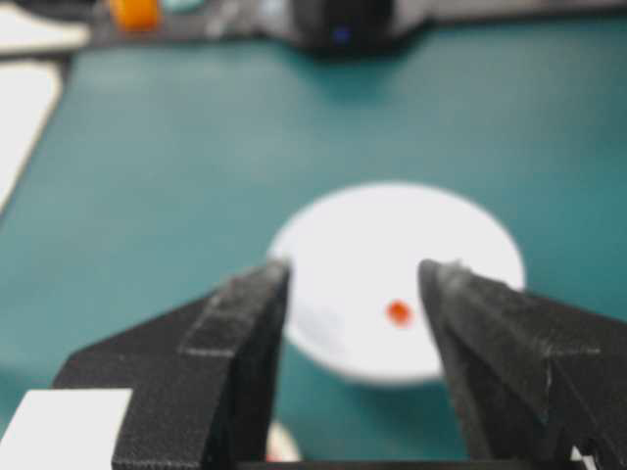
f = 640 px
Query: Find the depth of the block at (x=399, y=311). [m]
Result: 0.417 m.
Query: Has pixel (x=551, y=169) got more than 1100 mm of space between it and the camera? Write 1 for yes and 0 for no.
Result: 0
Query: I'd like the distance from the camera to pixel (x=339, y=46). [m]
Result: 0.706 m.
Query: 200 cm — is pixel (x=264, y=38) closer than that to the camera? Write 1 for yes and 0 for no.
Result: 1
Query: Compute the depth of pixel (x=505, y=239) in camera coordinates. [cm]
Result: 40.1 cm.
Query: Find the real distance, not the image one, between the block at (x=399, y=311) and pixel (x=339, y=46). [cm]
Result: 39.2 cm.
